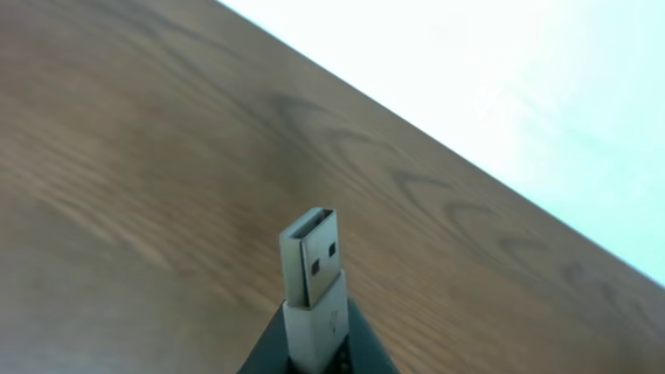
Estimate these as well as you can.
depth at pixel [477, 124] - 555 mm
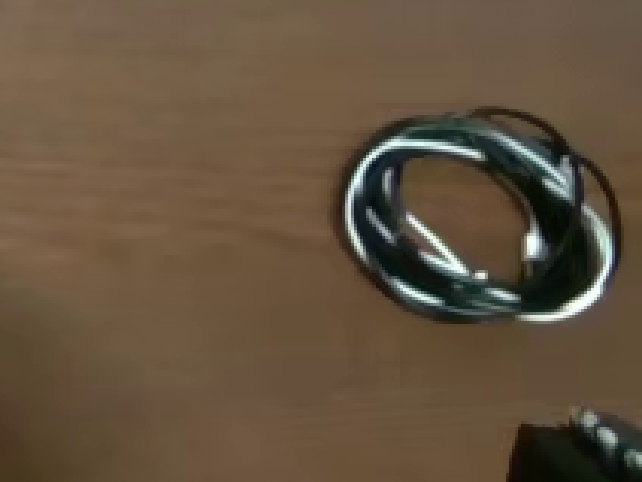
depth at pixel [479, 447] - 473 mm
